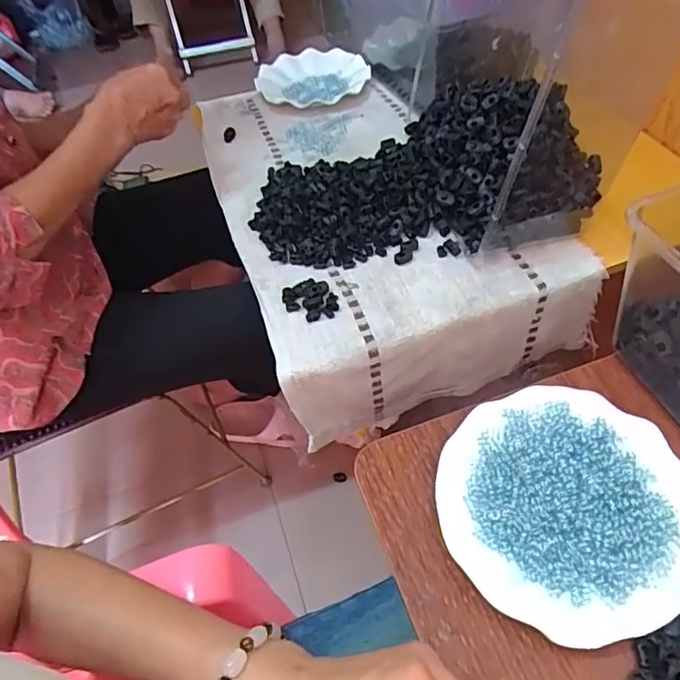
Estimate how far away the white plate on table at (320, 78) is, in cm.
90.3
